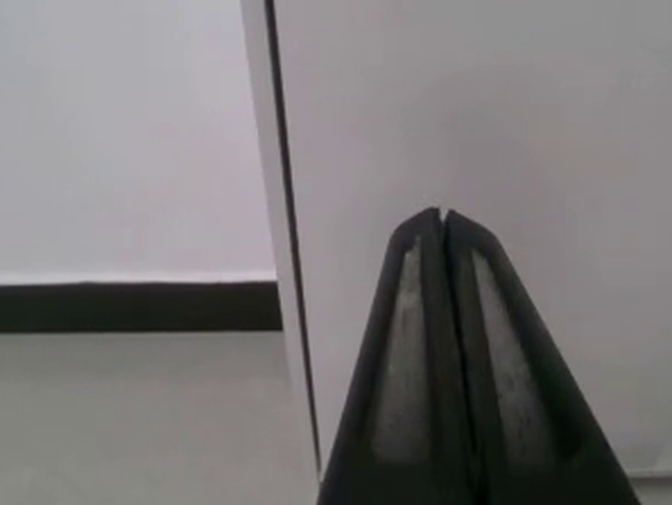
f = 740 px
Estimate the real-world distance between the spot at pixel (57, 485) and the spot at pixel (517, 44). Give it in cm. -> 59.9 cm
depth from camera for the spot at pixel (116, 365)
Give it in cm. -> 78.6 cm
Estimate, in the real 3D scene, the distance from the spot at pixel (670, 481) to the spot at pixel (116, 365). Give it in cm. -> 55.2 cm
